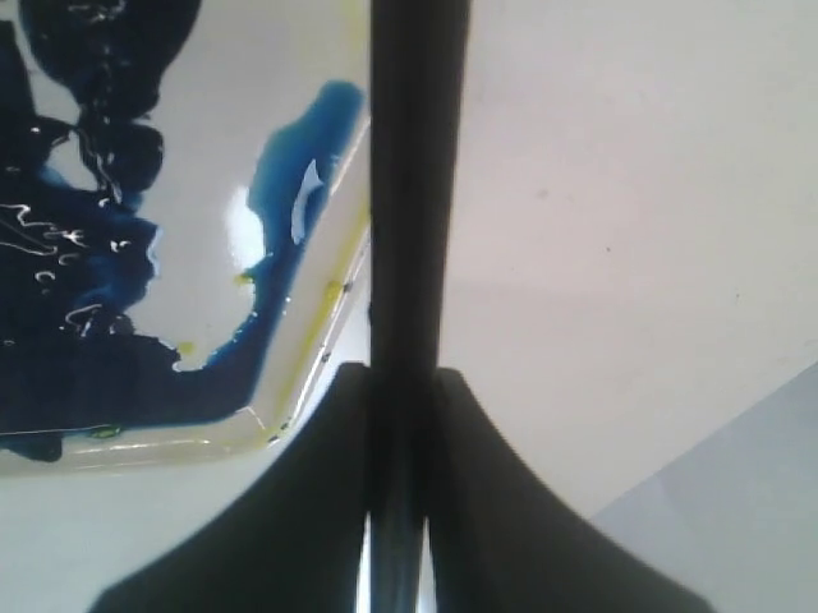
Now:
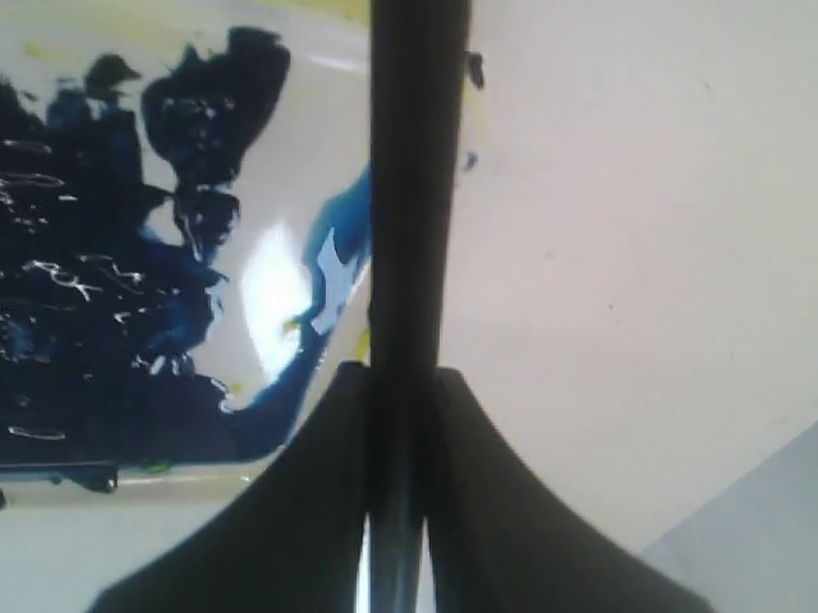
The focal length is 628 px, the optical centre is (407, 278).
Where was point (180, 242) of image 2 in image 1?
[94, 186]
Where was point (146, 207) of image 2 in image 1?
[44, 144]
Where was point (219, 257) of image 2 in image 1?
[145, 203]
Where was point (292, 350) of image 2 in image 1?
[248, 306]
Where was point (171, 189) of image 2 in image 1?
[73, 121]
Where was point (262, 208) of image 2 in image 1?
[193, 143]
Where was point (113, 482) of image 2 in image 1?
[56, 449]
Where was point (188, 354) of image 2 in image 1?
[124, 313]
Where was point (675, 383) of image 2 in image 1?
[670, 325]
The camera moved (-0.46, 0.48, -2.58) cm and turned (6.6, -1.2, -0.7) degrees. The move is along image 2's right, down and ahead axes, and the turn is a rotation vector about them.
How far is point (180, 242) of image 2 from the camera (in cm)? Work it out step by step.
Same point in image 1: (94, 186)
Lens distortion: small
With the camera's turn undone = (94, 186) rotated by (-6.6, 1.2, 0.7) degrees = (114, 256)
Parallax in x = 114 − 180 = -66 px
Pixels from centre = 114 − 407 = -293 px
Depth = (focal length × move right − pixels from centre × move ahead) ÷ parallax = (628 × (-0.46) − (-293) × (-2.58)) ÷ (-66) = (-288.88 − 755.94) ÷ (-66) = -1044.82 ÷ (-66) = 15.8 cm
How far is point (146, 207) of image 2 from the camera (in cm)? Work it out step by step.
Same point in image 1: (44, 144)
Lens distortion: small
With the camera's turn undone = (44, 144) rotated by (-6.6, 1.2, 0.7) degrees = (69, 215)
Parallax in x = 69 − 146 = -77 px
Pixels from centre = 69 − 407 = -338 px
Depth = (focal length × move right − pixels from centre × move ahead) ÷ parallax = (628 × (-0.46) − (-338) × (-2.58)) ÷ (-77) = (-288.88 − 872.04) ÷ (-77) = -1160.92 ÷ (-77) = 15.1 cm
